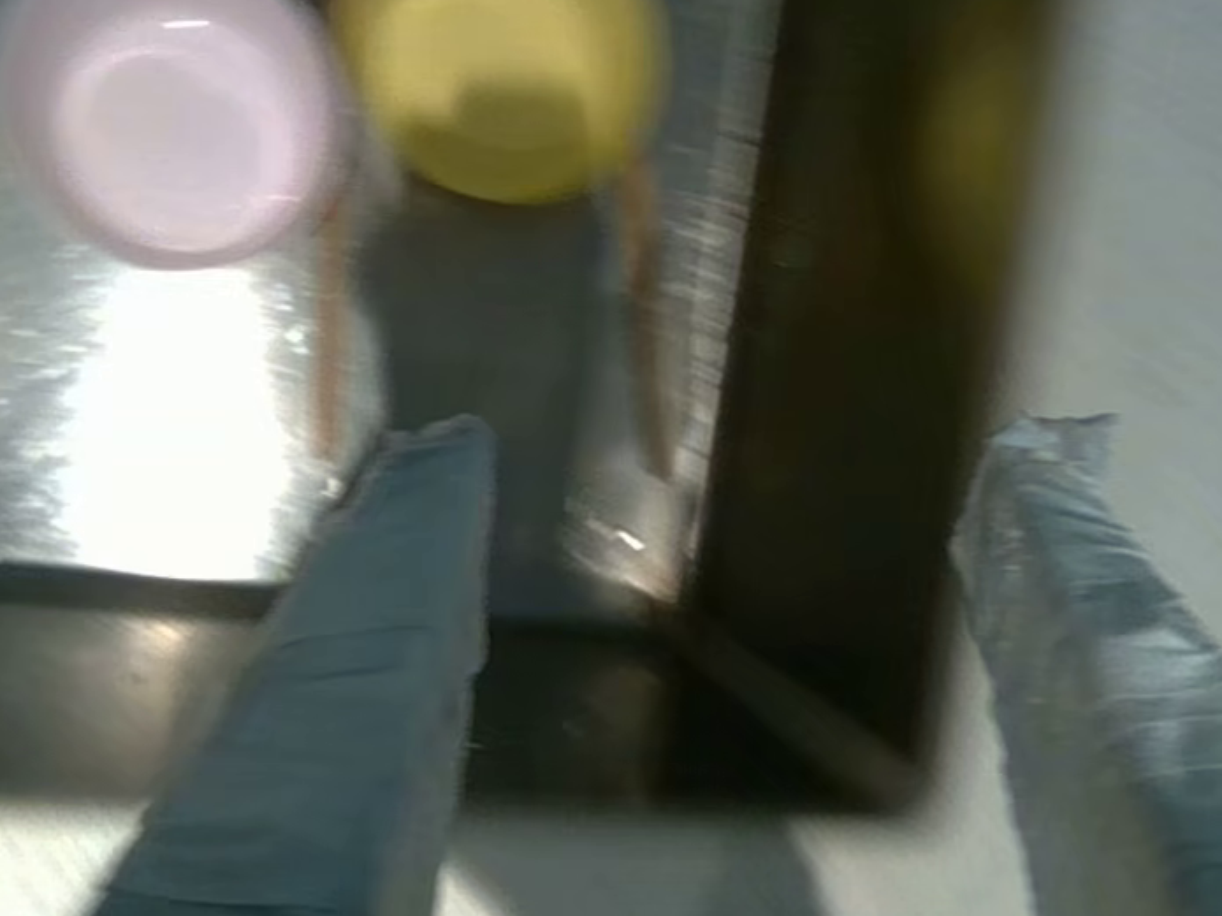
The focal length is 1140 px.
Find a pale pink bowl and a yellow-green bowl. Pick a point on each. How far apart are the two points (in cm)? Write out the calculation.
Pale pink bowl: at (171, 99), depth ≈ 44.8 cm
Yellow-green bowl: at (500, 51), depth ≈ 47.0 cm
Difference in the image plane ≈ 13.1 cm
Depth difference = 47.0 − 44.8 = 2.2 cm
Straight-line distance = √(difference in the image plane² + depth difference²) = √(13.1² + 2.2²) = 13.3 cm
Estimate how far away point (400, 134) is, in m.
0.470
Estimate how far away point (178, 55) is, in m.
0.442
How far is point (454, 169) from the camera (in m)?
0.470
